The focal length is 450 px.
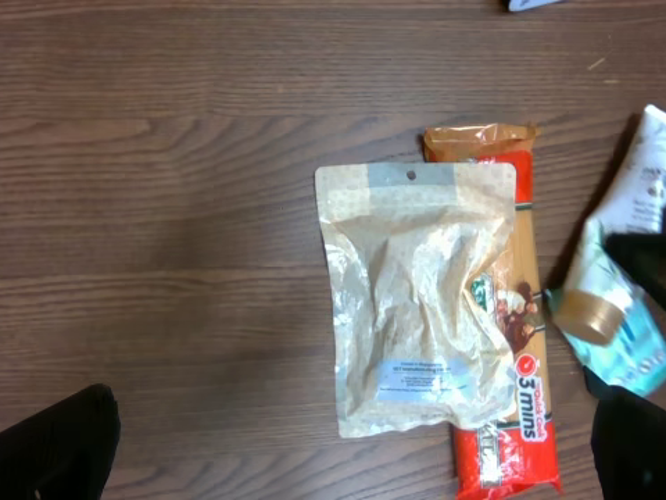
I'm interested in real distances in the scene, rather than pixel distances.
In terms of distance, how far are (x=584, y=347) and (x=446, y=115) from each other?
0.237 metres

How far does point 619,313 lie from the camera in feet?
1.188

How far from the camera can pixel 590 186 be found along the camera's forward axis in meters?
0.404

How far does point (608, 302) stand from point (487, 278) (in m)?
0.107

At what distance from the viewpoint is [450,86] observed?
389 mm

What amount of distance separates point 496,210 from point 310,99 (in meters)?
0.177

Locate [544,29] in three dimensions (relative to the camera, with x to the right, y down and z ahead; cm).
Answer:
(19.0, -19.7, 39.5)

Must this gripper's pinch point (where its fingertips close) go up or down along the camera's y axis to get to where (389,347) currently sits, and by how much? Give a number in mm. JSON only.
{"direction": "down", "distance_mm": 46}

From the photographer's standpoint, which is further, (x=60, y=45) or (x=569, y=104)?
(x=569, y=104)

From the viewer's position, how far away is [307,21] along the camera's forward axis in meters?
0.377

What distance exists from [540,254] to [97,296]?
38.1 centimetres

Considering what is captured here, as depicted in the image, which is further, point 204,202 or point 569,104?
point 569,104

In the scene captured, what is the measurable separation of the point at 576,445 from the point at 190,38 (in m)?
0.496

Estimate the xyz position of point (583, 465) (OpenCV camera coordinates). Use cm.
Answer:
(23.7, 20.4, 41.3)

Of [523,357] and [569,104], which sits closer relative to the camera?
[523,357]

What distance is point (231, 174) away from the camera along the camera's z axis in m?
0.375

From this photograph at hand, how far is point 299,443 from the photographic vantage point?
388mm

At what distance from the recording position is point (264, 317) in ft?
1.252

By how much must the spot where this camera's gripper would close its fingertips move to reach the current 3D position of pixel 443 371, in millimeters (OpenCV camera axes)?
(84, 61, 256)

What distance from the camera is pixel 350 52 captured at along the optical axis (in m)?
0.380

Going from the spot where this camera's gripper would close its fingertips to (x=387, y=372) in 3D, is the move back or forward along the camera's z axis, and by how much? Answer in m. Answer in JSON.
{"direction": "forward", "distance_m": 0.271}

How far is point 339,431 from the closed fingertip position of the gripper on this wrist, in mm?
320

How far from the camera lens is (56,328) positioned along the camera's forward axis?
0.368 metres

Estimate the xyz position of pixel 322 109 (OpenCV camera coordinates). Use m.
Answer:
(-0.009, -0.118, 0.380)

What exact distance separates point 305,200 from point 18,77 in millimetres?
244
